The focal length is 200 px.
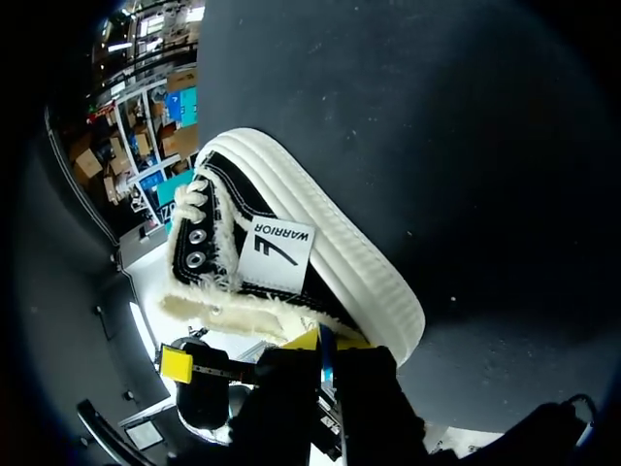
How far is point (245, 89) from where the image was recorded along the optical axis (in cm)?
13.2

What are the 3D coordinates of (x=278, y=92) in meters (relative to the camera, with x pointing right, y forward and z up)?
(-0.030, 0.105, 0.103)

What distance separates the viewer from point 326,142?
0.328 feet

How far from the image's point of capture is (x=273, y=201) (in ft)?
0.376

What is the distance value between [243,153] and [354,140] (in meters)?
0.083

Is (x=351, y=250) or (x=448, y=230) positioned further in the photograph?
(x=351, y=250)

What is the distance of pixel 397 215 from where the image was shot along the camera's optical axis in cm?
8.8

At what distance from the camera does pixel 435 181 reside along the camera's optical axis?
0.066 meters

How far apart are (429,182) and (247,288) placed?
0.094 meters

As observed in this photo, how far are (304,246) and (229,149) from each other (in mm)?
98

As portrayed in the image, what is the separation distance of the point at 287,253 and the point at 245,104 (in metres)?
0.150

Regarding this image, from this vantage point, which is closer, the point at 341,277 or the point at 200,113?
the point at 341,277

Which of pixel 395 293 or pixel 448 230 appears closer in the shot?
pixel 448 230

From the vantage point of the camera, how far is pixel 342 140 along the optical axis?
0.091 m

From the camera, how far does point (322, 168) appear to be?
11.3cm

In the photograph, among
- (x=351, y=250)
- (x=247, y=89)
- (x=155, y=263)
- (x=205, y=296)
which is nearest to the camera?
(x=205, y=296)

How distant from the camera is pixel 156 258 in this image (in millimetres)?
2632

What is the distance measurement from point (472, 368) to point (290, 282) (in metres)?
0.120

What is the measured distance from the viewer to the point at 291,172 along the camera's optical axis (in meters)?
0.123

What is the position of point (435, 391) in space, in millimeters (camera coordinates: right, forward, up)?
(92, 117, -118)

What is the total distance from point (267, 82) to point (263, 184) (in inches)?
3.19

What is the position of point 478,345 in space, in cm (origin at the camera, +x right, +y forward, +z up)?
(8.1, 7.4, -5.1)

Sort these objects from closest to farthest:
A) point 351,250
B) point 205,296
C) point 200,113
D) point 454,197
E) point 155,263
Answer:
point 454,197 → point 205,296 → point 351,250 → point 200,113 → point 155,263
